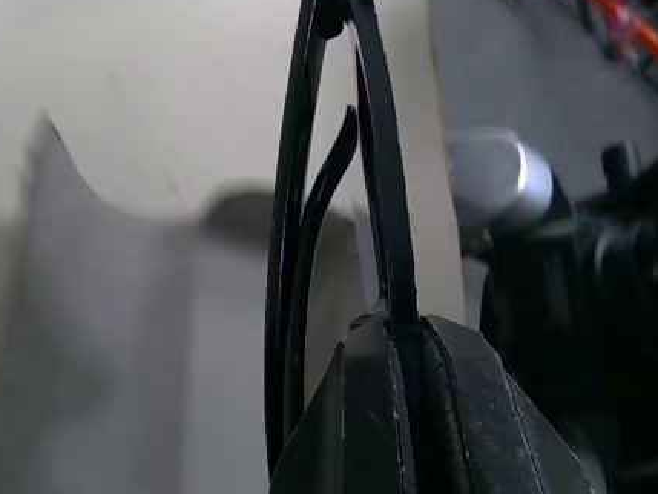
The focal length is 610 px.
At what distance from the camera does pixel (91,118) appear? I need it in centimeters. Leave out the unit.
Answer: 20.1
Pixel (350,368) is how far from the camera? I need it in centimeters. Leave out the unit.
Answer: 7.4
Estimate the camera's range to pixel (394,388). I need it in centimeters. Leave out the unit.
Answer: 7.0
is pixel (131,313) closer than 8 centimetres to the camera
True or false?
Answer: False
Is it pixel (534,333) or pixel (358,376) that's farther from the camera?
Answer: pixel (534,333)
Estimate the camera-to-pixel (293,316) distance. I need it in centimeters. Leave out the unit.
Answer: 13.0
